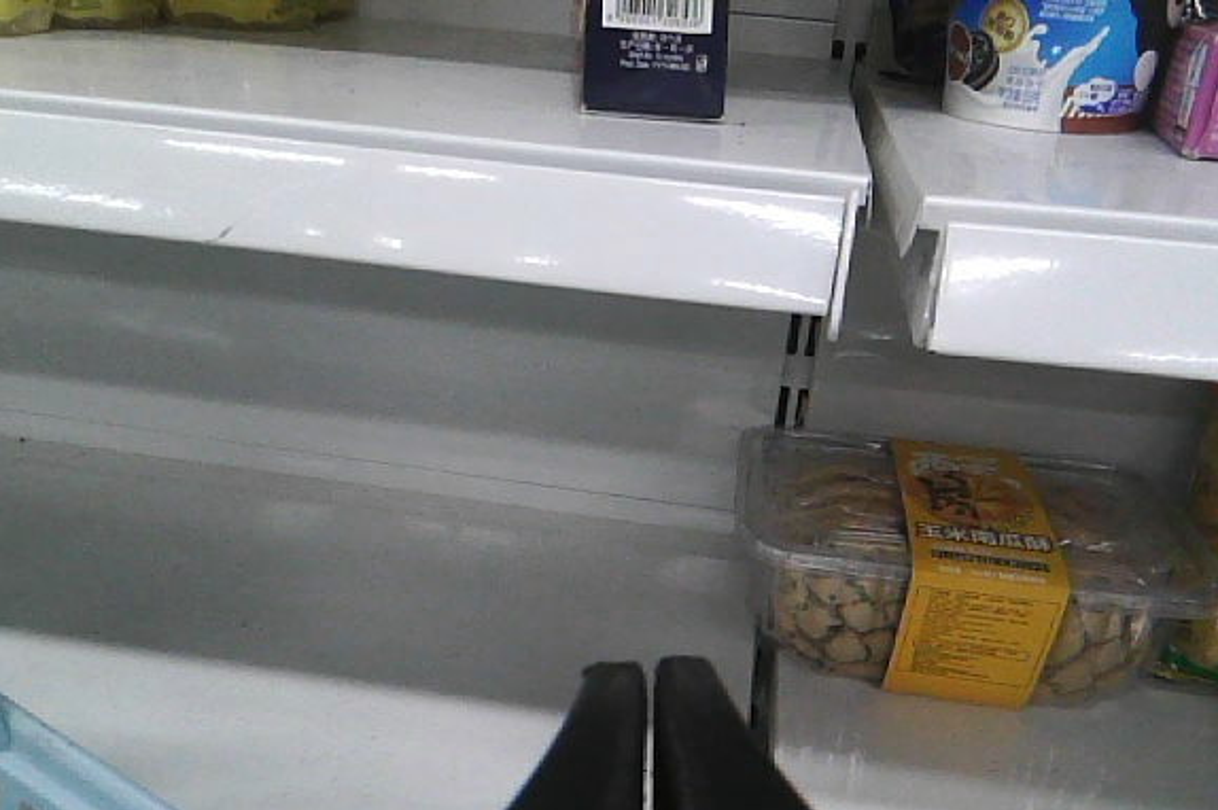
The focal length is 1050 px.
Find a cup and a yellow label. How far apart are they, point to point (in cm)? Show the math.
Cup: at (1036, 51), depth: about 33.8 cm
Yellow label: at (962, 560), depth: about 50.3 cm
Gap across the image: about 17.9 cm
Depth gap = 50.3 - 33.8 = 16.5 cm
Total distance = sqrt(gap across the image^2 + depth gap^2) = sqrt(17.9^2 + 16.5^2) = 24.3 cm
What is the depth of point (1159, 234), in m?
0.228
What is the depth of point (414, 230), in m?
0.265
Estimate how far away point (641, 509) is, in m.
0.692
